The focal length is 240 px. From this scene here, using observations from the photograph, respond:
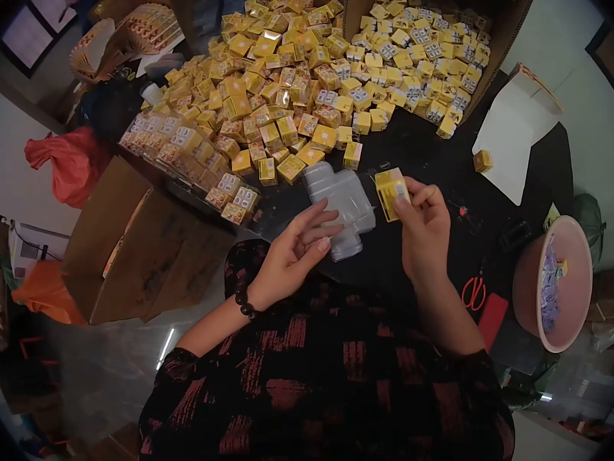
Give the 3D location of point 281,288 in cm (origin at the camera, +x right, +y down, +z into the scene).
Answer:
(-3.2, 7.3, 29.2)

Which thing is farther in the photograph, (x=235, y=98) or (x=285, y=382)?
(x=235, y=98)

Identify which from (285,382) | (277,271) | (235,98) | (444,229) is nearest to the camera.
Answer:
(285,382)

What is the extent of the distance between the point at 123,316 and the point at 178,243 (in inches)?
12.40

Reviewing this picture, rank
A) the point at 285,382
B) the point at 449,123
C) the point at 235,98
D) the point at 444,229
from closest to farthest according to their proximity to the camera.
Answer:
the point at 285,382 < the point at 444,229 < the point at 235,98 < the point at 449,123

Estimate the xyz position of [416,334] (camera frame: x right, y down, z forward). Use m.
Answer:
(0.135, 0.130, 0.250)

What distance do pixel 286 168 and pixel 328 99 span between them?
187 mm

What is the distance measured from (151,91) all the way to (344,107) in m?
0.60

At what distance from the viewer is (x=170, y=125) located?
376 millimetres

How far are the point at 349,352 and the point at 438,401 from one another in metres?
0.12

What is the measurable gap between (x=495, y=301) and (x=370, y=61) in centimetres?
66.4

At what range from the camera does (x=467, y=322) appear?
0.868 ft

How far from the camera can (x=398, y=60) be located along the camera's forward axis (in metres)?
0.44

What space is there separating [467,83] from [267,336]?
28.61 inches

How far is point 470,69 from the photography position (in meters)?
0.41

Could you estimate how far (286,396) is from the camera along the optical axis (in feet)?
0.68

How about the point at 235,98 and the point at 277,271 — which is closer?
the point at 277,271

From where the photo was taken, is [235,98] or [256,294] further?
[235,98]

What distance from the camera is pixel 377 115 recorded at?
1.650 ft

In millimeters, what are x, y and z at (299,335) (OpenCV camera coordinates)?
(-9, 128, 269)

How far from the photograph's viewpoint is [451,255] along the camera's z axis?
1.519ft

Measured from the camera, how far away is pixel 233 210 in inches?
18.85

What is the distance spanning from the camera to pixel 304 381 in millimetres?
219
